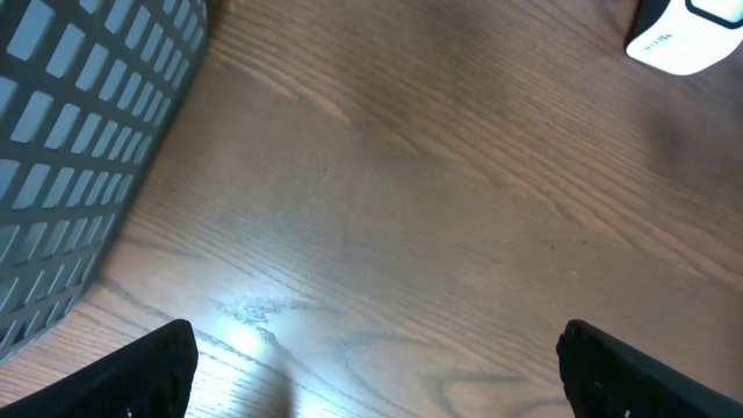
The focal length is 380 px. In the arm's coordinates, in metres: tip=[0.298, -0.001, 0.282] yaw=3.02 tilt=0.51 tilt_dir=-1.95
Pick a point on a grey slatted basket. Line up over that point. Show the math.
Grey slatted basket: pixel (101, 57)
Spot straight below the gripper: (330, 252)
Offset right in the image ≈ -0.139 m
Offset up in the image ≈ 0.123 m
Image right, in the arm's axes = (cos(yaw), sin(yaw)) = (cos(3.02), sin(3.02)) = (-0.993, 0.121)
Image up, in the arm's axes = (-sin(yaw), cos(yaw)) = (-0.121, -0.993)
Move = offset right × image right + offset up × image up = -0.139 × (-0.993, 0.121) + 0.123 × (-0.121, -0.993) = (0.123, -0.139) m
New position = tip + move = (0.298, -0.001) + (0.123, -0.139) = (0.421, -0.140) m
Distance to move = √(0.123² + (-0.139)²) = 0.186 m
Lined up already (within 0.02 m)? 0.186 ≥ 0.02, so no
